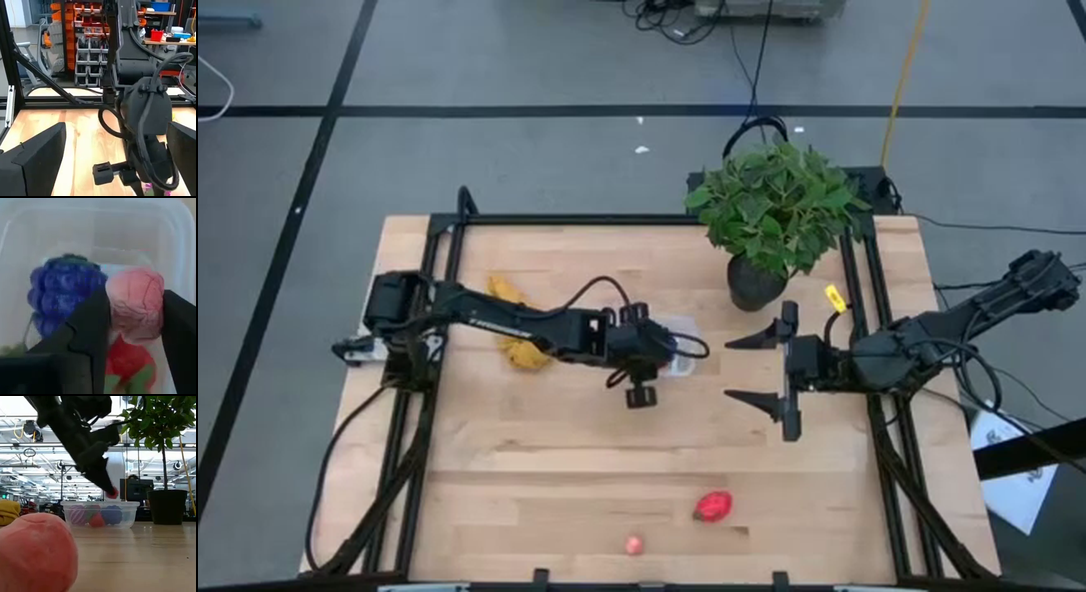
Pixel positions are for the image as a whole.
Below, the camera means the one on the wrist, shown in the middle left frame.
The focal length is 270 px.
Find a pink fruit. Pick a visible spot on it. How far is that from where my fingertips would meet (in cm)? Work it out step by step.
Where the fingertips would meet: pixel (138, 303), depth ≈ 11.0 cm
Pink fruit: pixel (135, 303), depth ≈ 9.4 cm
Ahead = object depth - fingertip depth = 9.4 - 11.0 = -1.6 cm
Right of the fingertips ≈ -0.2 cm
Down from the fingertips ≈ -0.3 cm
Distance = √(ahead² + right² + down²) = √((-1.6)² + (-0.2)² + (-0.3)²) = 1.6 cm
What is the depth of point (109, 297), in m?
0.10
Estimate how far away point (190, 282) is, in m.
0.13
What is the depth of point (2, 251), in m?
0.17
